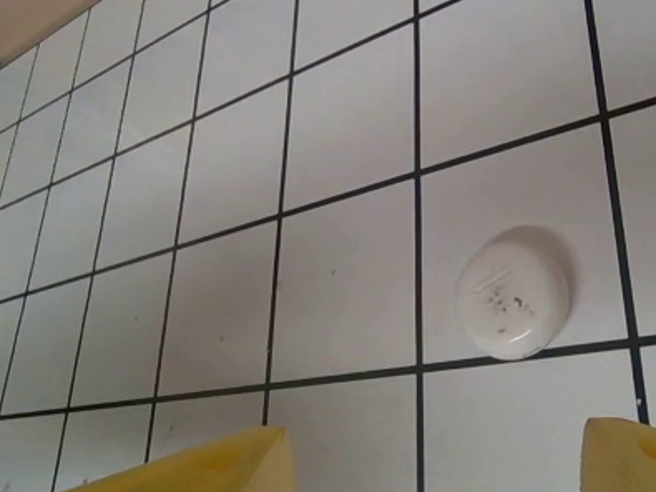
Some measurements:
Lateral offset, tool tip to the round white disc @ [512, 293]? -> right by 1.4in
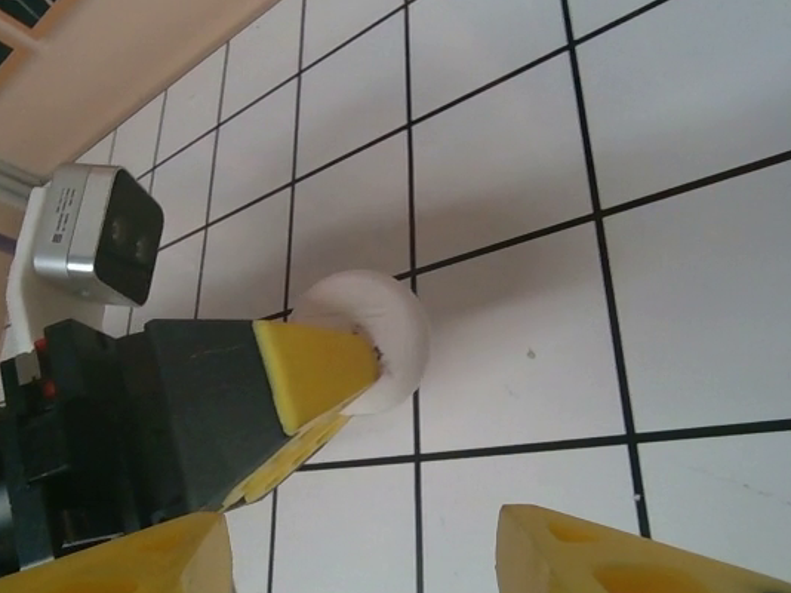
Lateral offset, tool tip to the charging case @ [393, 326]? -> right by 0.5in
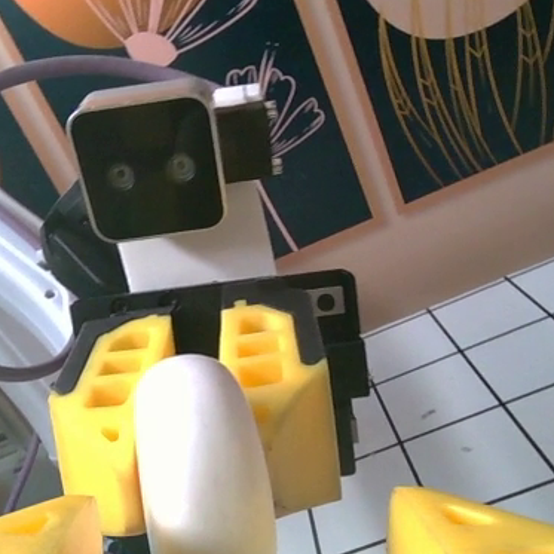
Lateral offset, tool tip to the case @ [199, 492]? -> left by 0.3in
